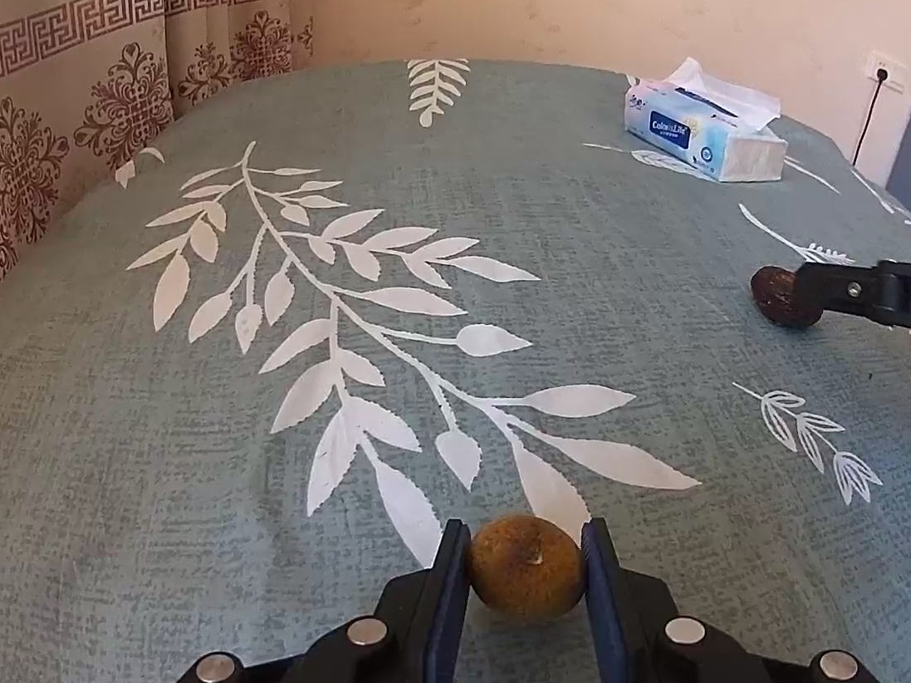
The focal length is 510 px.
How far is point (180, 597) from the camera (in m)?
0.11
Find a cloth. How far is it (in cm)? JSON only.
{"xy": [116, 521], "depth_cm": 12.1}
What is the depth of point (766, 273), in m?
0.23
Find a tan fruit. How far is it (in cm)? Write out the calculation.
Pixel: (525, 575)
Edges: (525, 513), (525, 621)
Apparent span = 621 - 513 = 108 px
Actual span: about 2.4 cm
Depth = focal length * actual span / apparent span = 510 * 2.4 / 108 = 11.3 cm
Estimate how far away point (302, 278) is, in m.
0.22
